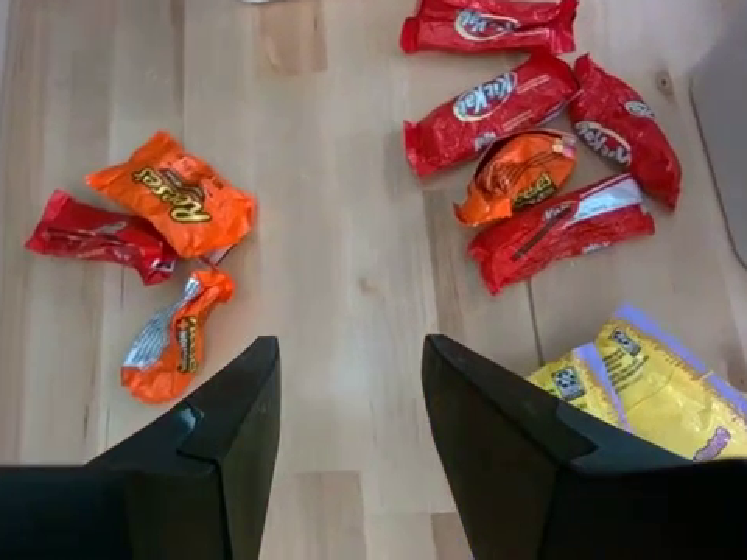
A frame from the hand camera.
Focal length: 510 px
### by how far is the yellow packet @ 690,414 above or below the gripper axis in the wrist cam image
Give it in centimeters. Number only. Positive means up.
-6.9

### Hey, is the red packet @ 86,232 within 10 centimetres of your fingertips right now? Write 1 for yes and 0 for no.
0

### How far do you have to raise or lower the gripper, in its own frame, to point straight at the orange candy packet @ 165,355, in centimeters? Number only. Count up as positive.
-6.8

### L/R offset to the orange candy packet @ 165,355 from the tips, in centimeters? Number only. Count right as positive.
-8.5

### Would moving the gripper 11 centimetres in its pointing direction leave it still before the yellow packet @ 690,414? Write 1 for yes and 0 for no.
0

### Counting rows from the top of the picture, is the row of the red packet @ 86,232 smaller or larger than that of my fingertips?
smaller

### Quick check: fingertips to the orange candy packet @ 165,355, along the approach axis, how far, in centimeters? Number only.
12.4

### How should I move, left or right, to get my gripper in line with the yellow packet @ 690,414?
right

